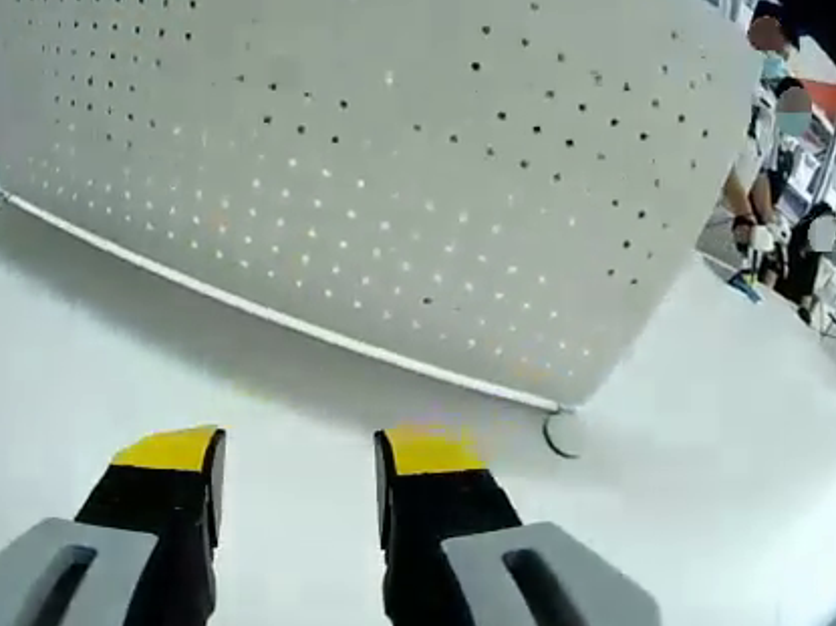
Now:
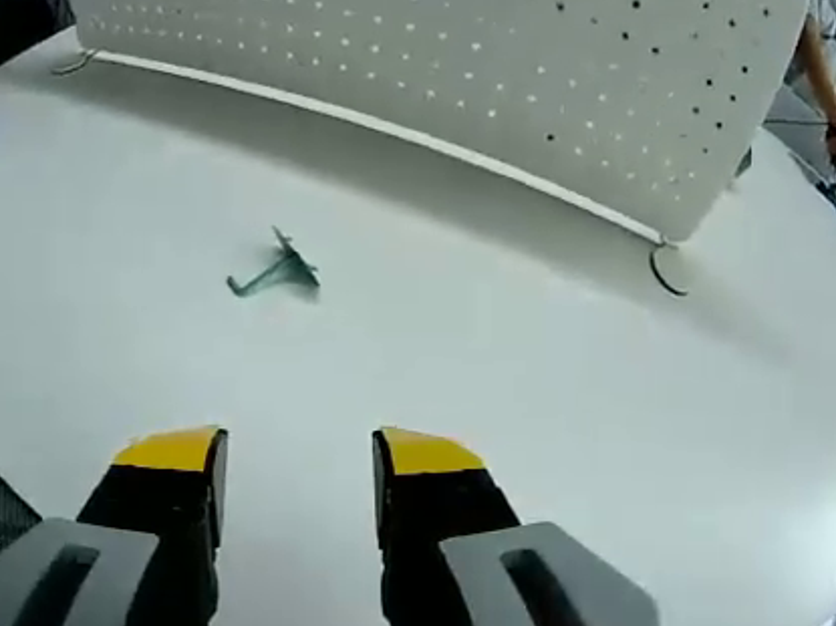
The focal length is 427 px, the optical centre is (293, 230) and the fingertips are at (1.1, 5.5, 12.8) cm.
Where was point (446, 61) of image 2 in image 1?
[352, 240]
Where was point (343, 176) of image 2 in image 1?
[232, 366]
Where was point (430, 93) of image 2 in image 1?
[334, 270]
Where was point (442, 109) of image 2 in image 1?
[345, 288]
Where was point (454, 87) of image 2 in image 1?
[359, 265]
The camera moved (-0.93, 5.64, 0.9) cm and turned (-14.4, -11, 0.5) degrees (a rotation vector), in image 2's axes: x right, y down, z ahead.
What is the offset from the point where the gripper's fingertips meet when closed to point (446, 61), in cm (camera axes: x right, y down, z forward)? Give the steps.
Match in image 1: (352, 240)
Lens distortion: too large to triangulate
Depth ≈ 29.2 cm
Right of the camera ≈ 11.6 cm
Down from the camera ≈ -12.9 cm
Offset = (right, down, depth) − fingertips = (11.6, -12.9, 29.2) − (1.1, 5.5, 12.8) = (10.5, -18.4, 16.4) cm
If I closed now, would that point be between the fingertips? no
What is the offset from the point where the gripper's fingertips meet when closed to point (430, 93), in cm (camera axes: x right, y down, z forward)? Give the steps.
Match in image 1: (334, 270)
Lens distortion: too large to triangulate
Depth ≈ 31.6 cm
Right of the camera ≈ 10.9 cm
Down from the camera ≈ -10.9 cm
Offset = (right, down, depth) − fingertips = (10.9, -10.9, 31.6) − (1.1, 5.5, 12.8) = (9.8, -16.4, 18.8) cm
If I closed now, would that point be between the fingertips? no
